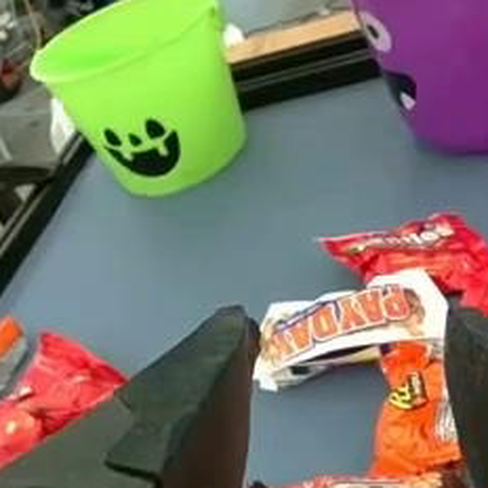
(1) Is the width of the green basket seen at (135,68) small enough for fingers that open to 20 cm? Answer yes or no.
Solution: yes
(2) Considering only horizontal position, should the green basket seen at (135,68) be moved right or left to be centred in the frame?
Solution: right
